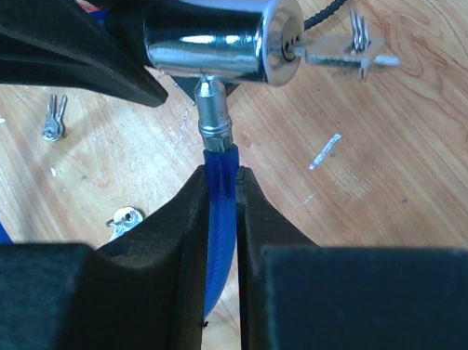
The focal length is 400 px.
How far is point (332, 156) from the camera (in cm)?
23.2
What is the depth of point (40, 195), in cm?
28.2
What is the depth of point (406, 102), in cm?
22.3
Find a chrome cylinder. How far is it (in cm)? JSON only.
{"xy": [221, 34], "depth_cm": 10.3}
